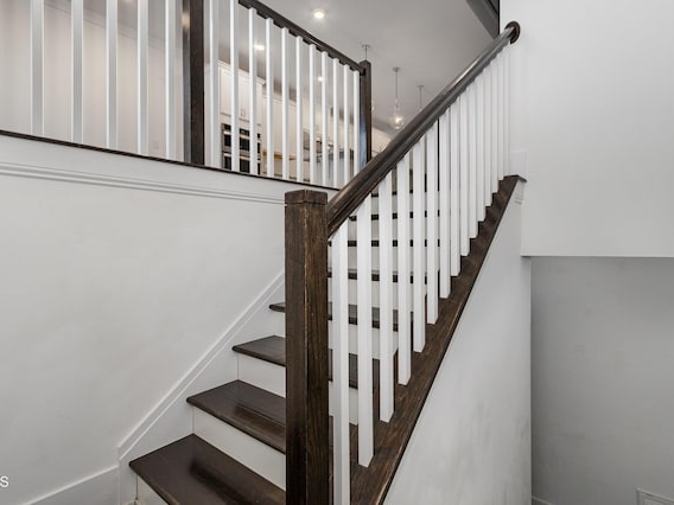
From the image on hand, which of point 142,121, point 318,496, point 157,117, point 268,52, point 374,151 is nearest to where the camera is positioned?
point 318,496

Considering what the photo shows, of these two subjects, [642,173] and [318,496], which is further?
[642,173]

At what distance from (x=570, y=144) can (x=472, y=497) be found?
177cm

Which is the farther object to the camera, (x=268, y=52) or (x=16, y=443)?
(x=268, y=52)

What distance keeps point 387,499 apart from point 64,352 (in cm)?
126

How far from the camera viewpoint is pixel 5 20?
3091 mm

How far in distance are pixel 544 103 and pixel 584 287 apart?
5.74 ft

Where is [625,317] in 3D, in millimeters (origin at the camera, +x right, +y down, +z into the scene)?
(2230, 498, 2845)

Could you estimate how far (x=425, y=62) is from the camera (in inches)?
183

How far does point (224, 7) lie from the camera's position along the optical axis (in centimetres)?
341

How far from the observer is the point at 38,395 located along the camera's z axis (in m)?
1.39

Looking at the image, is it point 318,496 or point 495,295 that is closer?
point 318,496

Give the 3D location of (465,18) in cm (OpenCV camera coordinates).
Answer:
(128, -232, 371)

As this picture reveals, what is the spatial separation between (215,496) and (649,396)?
3.07 meters

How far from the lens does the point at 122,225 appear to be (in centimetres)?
160

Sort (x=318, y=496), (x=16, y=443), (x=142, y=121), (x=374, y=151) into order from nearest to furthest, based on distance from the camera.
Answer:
(x=318, y=496), (x=16, y=443), (x=142, y=121), (x=374, y=151)

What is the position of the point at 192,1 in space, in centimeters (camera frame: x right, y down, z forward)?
(-70, -122, 187)

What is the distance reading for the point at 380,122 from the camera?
7.04 metres

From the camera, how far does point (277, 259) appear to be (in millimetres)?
2220

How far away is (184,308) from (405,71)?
4.38m

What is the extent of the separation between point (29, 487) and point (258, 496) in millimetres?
807

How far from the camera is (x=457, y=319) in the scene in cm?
137

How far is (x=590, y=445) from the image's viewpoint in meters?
2.98
